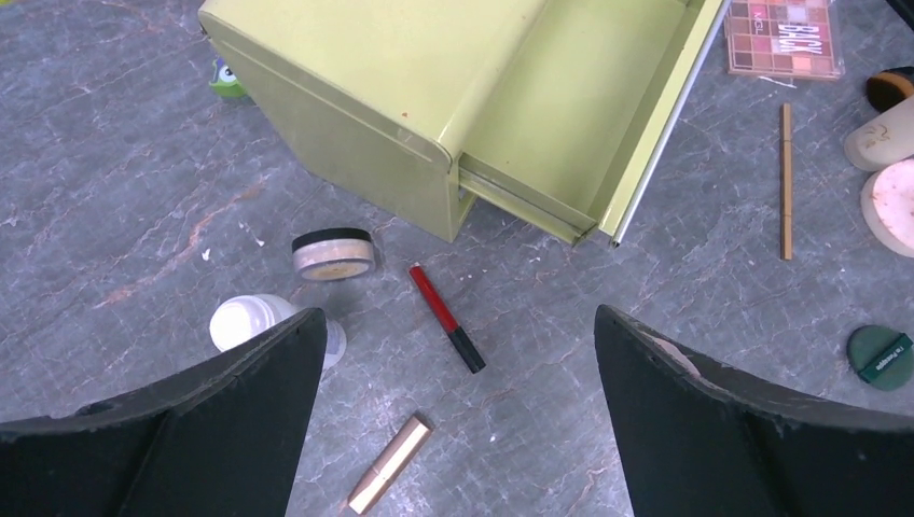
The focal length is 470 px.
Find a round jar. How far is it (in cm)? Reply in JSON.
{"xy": [333, 254], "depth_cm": 34.2}
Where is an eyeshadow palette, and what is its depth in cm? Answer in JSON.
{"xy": [783, 38], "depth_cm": 44.6}
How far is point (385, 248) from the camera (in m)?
0.404
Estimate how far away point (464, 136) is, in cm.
24.4
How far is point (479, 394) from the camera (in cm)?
37.6
